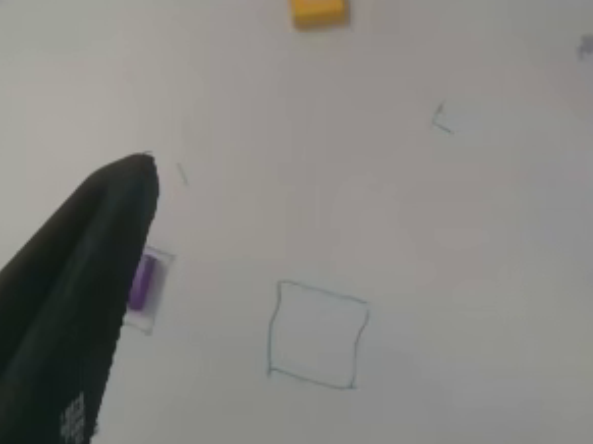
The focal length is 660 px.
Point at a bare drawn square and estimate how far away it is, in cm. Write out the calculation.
Location: (318, 318)
Endpoints: (307, 380), (325, 290)
Apparent span = √((325 - 307)² + (380 - 290)²) = 92 px
Actual span ≈ 4.8 cm
Distance from the camera = focal length × actual span / apparent span = 660 × 4.8 / 92 = 34.4 cm
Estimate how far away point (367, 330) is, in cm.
35.3
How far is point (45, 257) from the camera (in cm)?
9.6
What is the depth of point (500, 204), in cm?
36.7
